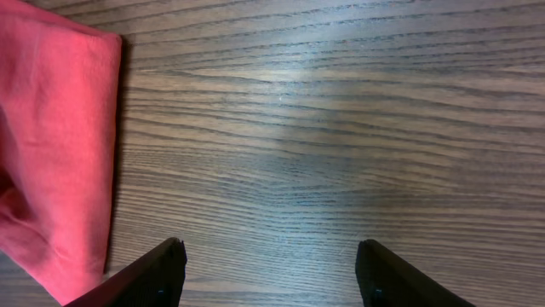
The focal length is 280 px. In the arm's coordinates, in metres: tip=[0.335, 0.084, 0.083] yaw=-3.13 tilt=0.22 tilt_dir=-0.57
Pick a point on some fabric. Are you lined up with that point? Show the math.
Fabric: pixel (60, 55)
Where the gripper would land: (296, 164)
Error right in the picture ~ -0.146 m
Error up in the picture ~ 0.067 m
Picture right, in the arm's axes = (cos(yaw), sin(yaw)) = (cos(-3.13), sin(-3.13)) = (-1.000, -0.012)
Picture up, in the arm's axes = (-sin(yaw), cos(yaw)) = (0.012, -1.000)
Move = error right * picture right + error up * picture up = -0.146 * (-1.000, -0.012) + 0.067 * (0.012, -1.000) = (0.147, -0.065) m
New position = tip + move = (0.335, 0.084) + (0.147, -0.065) = (0.482, 0.019) m
Distance to move = sqrt(0.147**2 + (-0.065)**2) = 0.161 m
Lined up (within 0.02 m)? 0.161 >= 0.02, so no
